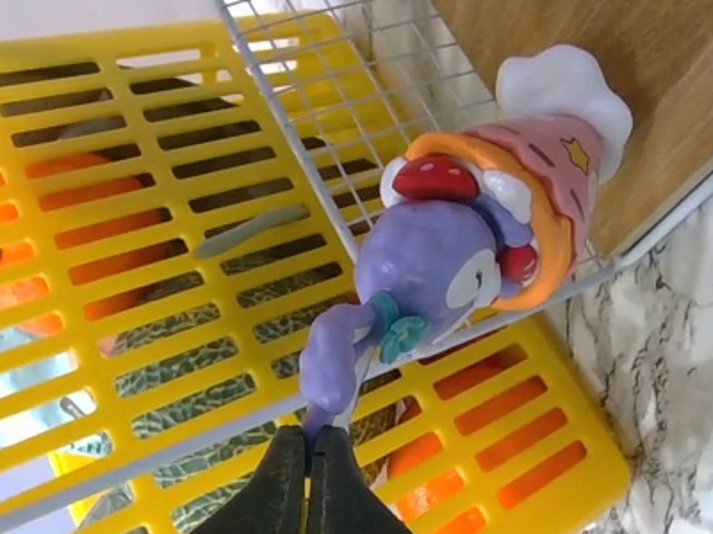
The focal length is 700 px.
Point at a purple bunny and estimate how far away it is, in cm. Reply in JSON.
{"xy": [425, 262], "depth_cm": 14.3}
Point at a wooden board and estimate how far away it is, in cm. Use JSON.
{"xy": [706, 20], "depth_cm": 15.6}
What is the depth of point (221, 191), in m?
0.265
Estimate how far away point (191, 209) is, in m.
0.256
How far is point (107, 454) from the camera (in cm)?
21.3
